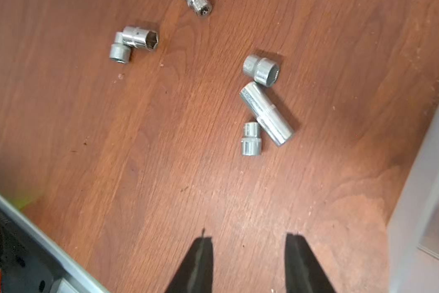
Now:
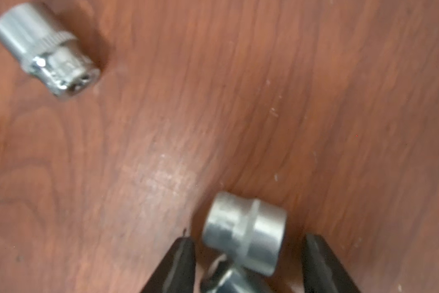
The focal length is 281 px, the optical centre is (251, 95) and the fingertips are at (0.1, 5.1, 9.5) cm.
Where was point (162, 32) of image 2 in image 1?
out of view
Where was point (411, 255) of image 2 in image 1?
[339, 90]
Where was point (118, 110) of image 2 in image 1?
[216, 25]
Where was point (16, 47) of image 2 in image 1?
out of view
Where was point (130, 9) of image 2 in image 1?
out of view
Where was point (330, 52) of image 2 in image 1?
out of view
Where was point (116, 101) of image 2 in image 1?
[216, 22]
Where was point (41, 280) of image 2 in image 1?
[173, 103]
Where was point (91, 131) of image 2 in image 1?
[204, 34]
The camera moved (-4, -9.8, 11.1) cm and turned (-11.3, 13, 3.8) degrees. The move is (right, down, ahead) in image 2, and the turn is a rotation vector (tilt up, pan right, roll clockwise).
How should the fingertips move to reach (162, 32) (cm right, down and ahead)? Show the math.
Same point in image 1: out of view, so can't triangulate
Depth by eye ~ 9.0 cm
Right of the camera = (x - centre x) * depth / focal length = (162 - 251) * 9.0 / 281 = -2.9 cm
Down from the camera = (y - centre y) * depth / focal length = (32 - 95) * 9.0 / 281 = -2.0 cm
Offset = (right, down, depth) - fingertips = (-2.9, -2.0, 9.0) - (0.1, 5.1, 9.5) = (-3.0, -7.1, -0.5) cm
Between the fingers? no
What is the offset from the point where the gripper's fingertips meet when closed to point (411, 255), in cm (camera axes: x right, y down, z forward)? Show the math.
Same point in image 1: (339, 90)
Lens distortion: small
Without the rotation = (339, 90) rotated by (11.3, -13, -3.8) degrees = (271, 31)
Shift in y = 31 - 255 = -224 px
Pixels from centre = 31 - 95 = -64 px
Depth = (focal length * move down - pixels from centre * move ahead) / shift = (281 * (-9.8) - (-64) * 11.1) / (-224) = (-2753.8 - (-710.4)) / (-224) = -2043.4 / (-224) = 9.1 cm
Right of the camera ~ 5.2 cm
Down from the camera ~ 4.9 cm
Offset = (right, down, depth) - fingertips = (5.2, 4.9, 9.1) - (0.1, 5.1, 9.5) = (5.1, -0.2, -0.4) cm
Between the fingers? no
